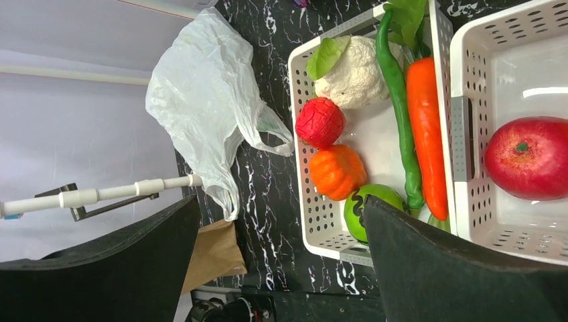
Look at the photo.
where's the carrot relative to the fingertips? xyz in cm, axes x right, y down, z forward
(14.8, -9.7, 16.0)
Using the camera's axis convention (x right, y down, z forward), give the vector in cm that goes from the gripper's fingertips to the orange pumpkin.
(7.3, -0.7, 24.0)
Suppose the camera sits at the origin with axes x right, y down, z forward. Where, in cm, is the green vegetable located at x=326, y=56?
(4.7, -11.9, 32.2)
